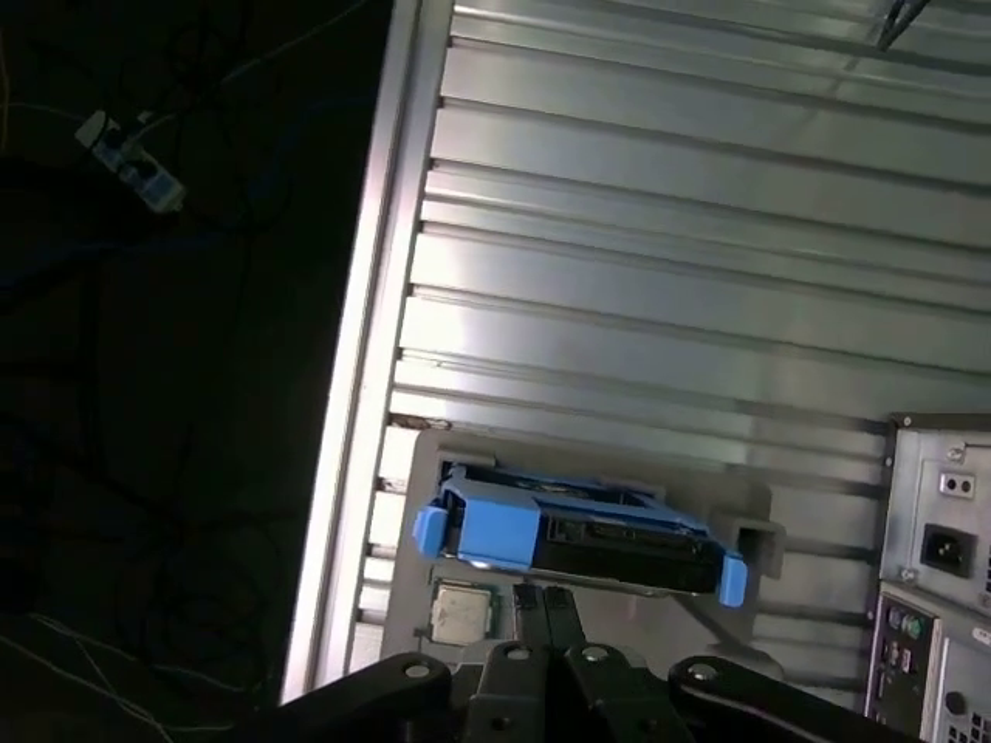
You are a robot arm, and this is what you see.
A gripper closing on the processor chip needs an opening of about 0.034 m.
